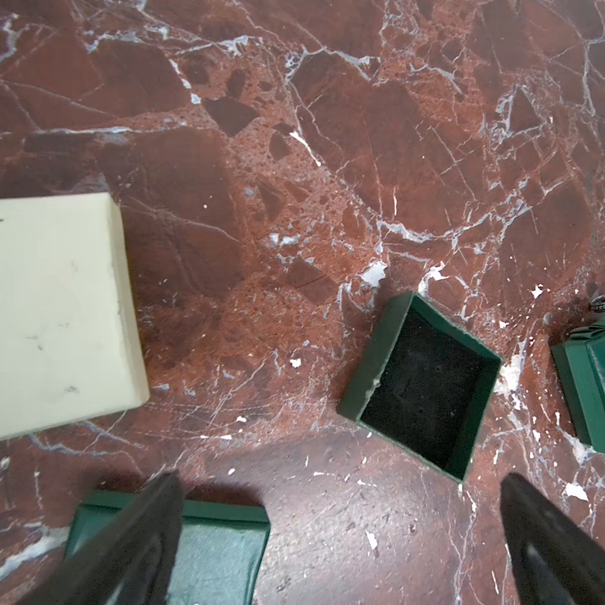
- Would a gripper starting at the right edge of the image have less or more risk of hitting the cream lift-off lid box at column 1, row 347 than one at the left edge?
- less
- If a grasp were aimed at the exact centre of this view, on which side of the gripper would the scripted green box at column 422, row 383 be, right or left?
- right
